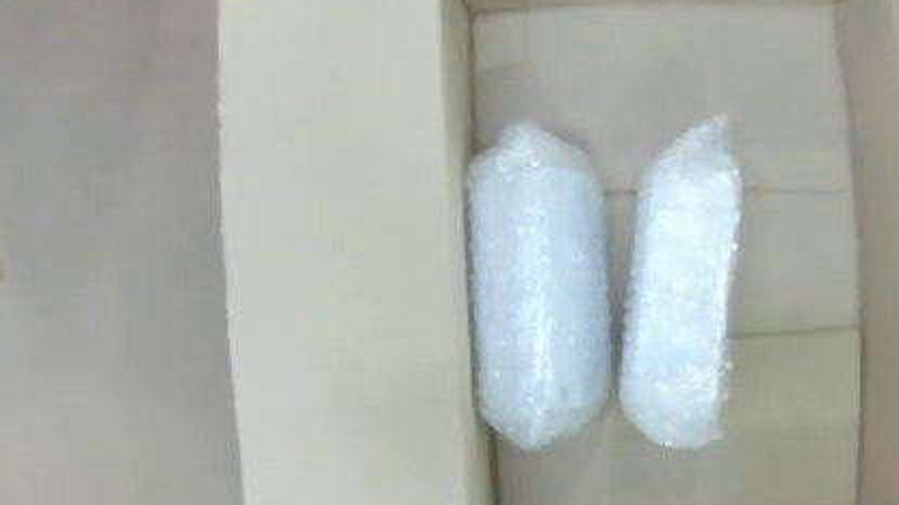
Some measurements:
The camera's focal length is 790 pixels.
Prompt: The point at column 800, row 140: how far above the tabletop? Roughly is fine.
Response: Around 0 cm.

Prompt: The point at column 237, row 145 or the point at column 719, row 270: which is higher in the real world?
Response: The point at column 237, row 145.

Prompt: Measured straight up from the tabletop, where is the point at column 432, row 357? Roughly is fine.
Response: Around 11 cm.

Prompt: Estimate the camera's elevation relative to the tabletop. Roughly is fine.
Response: Around 50 cm.

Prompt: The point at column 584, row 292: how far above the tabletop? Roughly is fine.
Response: Around 7 cm.

